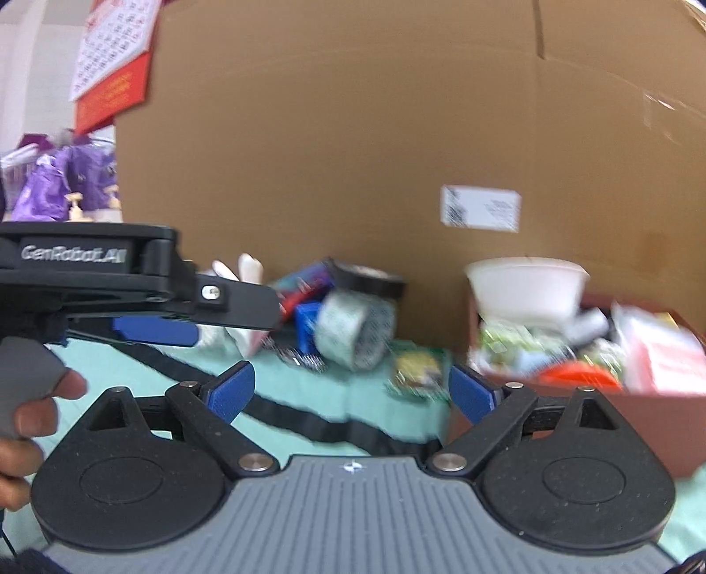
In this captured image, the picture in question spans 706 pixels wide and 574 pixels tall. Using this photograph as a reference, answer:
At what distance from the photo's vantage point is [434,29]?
0.224m

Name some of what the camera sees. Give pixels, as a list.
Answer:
- red-and-white wall calendar (113, 58)

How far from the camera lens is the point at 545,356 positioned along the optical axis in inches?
7.04

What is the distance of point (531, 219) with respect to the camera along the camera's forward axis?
0.888ft

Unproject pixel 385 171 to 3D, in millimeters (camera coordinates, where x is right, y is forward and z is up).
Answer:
(28, 297, 115)

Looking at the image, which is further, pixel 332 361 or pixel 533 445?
pixel 332 361

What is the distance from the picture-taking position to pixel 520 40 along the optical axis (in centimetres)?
20.3

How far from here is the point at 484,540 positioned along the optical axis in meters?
0.037

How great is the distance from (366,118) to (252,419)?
289 mm

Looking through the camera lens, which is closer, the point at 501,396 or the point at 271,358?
the point at 501,396

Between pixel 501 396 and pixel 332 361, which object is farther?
pixel 332 361

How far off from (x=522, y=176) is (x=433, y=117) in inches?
3.80

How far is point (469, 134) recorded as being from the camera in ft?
0.851

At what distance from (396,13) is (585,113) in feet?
0.656

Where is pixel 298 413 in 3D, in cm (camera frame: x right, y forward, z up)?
(-4.8, 25.8, -10.2)

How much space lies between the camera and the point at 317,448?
22.4cm

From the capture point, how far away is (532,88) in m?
0.221

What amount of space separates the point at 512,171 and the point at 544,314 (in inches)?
5.52
